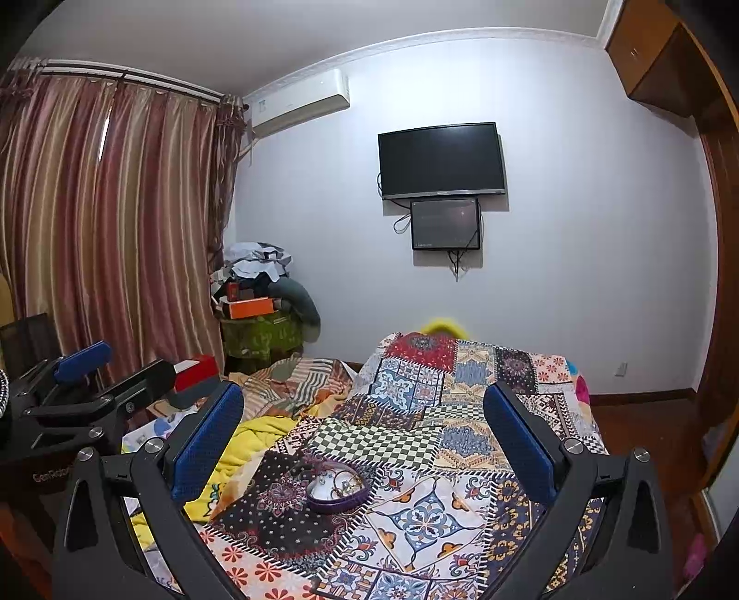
Query: Check whether the distance from the camera to the patchwork quilt at (416, 443) exceeds 1 m.
Result: No
Query: Need depth of the surface at (307, 145) from the camera. Tell me briefly.
Result: I'd estimate 1.83 m.
Query: Is the surface at (155, 248) farther from the camera than the surface at (197, 183)?
Result: No
